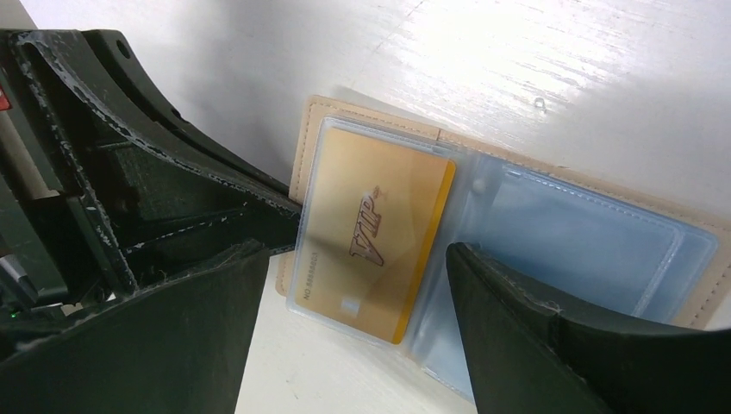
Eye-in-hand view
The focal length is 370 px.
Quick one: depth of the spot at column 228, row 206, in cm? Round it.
About 16 cm.

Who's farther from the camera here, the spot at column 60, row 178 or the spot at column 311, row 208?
The spot at column 311, row 208.

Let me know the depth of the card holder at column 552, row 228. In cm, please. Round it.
About 13 cm.

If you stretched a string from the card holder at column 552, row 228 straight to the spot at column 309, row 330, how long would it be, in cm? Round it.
About 14 cm.

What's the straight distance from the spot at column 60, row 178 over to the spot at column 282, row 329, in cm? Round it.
About 14 cm.

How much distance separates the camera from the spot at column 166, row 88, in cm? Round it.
About 23 cm.

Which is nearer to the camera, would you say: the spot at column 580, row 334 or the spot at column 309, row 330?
The spot at column 580, row 334.

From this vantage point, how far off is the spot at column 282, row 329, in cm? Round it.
About 22 cm.

